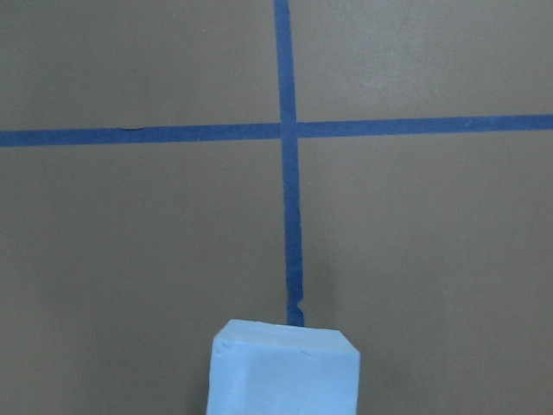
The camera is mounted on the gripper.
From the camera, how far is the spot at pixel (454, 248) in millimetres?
229
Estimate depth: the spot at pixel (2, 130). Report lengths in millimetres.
238
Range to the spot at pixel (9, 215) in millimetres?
231
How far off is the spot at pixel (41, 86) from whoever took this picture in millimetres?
243
